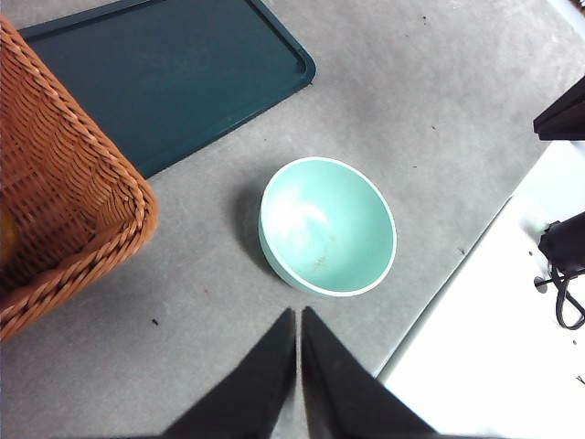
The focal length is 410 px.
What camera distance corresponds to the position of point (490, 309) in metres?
0.435

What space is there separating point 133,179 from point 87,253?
55 mm

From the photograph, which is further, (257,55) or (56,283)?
(257,55)

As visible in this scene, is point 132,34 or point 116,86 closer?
point 116,86

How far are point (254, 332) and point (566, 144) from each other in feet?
1.833

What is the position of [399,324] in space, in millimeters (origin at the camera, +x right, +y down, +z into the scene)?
(93, 97, 387)

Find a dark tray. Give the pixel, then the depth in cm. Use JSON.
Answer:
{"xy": [175, 74], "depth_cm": 39.3}

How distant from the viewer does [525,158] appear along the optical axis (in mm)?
564

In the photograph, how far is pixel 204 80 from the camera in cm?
40.4

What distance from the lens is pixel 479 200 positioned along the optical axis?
0.496 metres

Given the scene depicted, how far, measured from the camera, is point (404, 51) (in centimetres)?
55.4

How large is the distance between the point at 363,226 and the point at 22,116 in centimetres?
28.0

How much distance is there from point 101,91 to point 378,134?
285 mm

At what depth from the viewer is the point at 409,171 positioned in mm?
469

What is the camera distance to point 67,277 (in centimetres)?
24.0

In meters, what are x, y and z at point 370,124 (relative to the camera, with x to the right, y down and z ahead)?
(0.081, -0.109, 0.475)

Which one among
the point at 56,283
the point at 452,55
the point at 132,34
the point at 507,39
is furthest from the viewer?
the point at 507,39

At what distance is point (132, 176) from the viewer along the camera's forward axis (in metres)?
0.276
